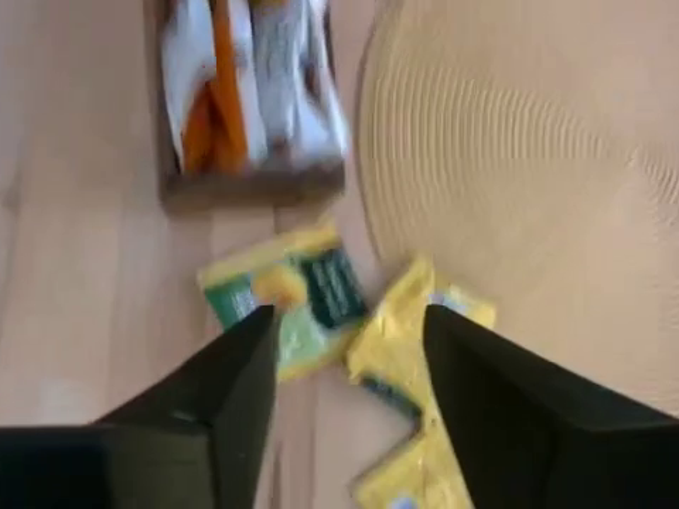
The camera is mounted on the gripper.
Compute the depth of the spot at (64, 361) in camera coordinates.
20.5 cm
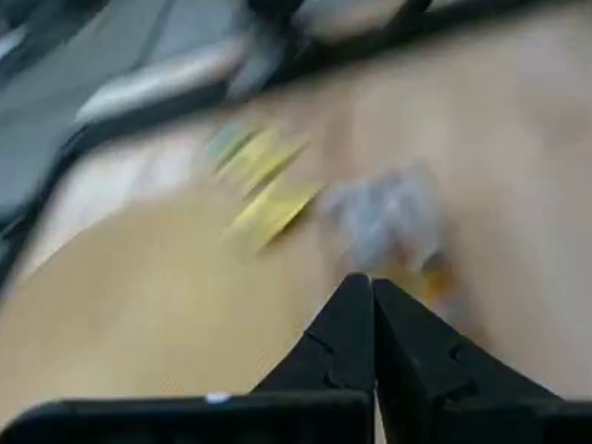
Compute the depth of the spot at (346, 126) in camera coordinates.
52.9 cm
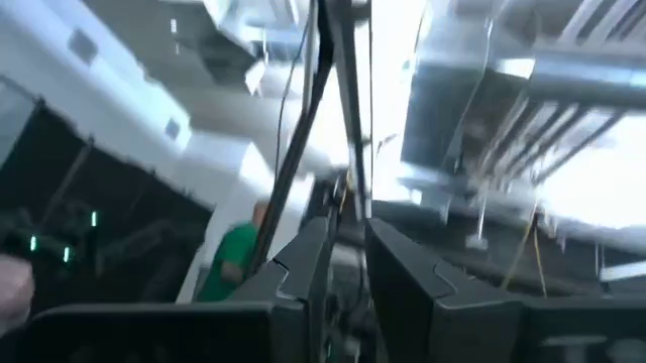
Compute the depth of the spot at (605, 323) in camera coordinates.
3.4 cm
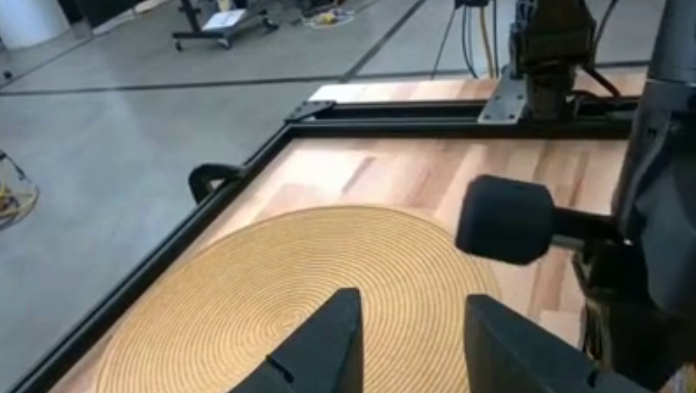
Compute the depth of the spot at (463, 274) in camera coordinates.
51.7 cm
